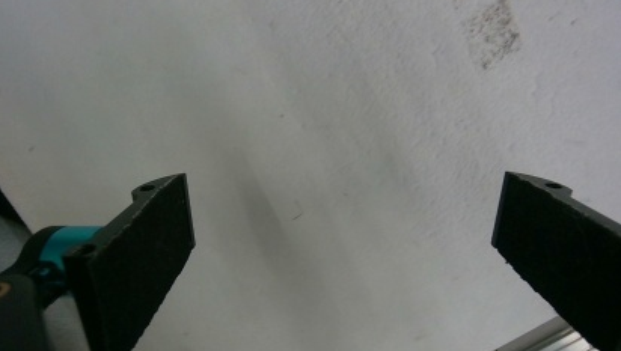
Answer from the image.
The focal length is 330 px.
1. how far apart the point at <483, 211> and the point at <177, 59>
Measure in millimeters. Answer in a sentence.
It comes to 142 millimeters.
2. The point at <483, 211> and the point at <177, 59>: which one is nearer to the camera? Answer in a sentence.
It's the point at <177, 59>.
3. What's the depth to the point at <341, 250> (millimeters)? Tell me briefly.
Close to 139 millimeters.
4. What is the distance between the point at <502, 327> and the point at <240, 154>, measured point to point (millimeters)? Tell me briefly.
Somewhere around 143 millimeters.
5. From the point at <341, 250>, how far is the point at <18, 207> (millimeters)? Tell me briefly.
About 126 millimeters apart.
